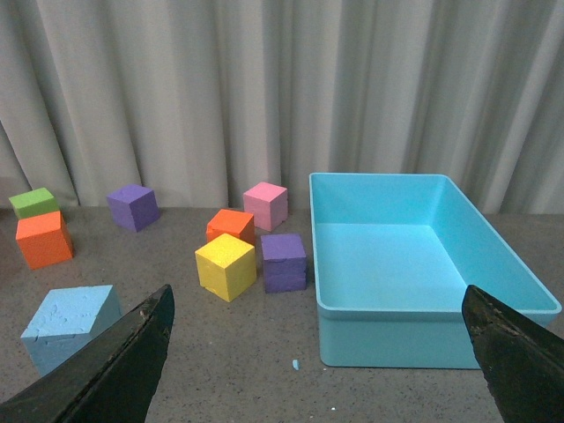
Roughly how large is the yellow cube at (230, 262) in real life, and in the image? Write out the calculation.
Physical span ≈ 9.5 cm
Opposite edges: (202, 285), (252, 246)
Span in the image = √((252 - 202)² + (285 - 246)²) = 63 px
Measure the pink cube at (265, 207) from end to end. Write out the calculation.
Physical span ≈ 9.0 cm
Opposite edges: (265, 182), (265, 229)
Span in the image = 229 - 182 = 47 px
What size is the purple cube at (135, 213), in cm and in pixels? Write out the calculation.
Physical span ≈ 9.0 cm
Opposite edges: (126, 185), (141, 229)
Span in the image = √((141 - 126)² + (229 - 185)²) = 46 px
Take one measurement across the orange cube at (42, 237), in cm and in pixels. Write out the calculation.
Physical span ≈ 8.1 cm
Opposite edges: (36, 216), (50, 263)
Span in the image = √((50 - 36)² + (263 - 216)²) = 49 px
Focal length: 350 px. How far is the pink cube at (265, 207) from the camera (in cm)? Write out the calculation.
Depth = focal length × physical span / span in the image = 350 × 9.0 / 47 = 67.0 cm
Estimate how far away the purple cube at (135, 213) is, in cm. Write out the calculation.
Depth = focal length × physical span / span in the image = 350 × 9.0 / 46 = 68.5 cm
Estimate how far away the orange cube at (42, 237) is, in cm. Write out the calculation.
Depth = focal length × physical span / span in the image = 350 × 8.1 / 49 = 57.9 cm
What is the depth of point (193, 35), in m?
0.564
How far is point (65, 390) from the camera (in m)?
0.062
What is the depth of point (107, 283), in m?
0.524
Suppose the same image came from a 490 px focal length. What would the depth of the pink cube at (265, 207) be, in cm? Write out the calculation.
Depth = focal length × physical span / span in the image = 490 × 9.0 / 47 = 93.8 cm
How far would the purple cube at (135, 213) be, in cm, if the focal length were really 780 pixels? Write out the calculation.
Depth = focal length × physical span / span in the image = 780 × 9.0 / 46 = 152.6 cm
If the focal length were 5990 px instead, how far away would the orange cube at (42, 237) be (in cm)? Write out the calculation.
Depth = focal length × physical span / span in the image = 5990 × 8.1 / 49 = 990.2 cm
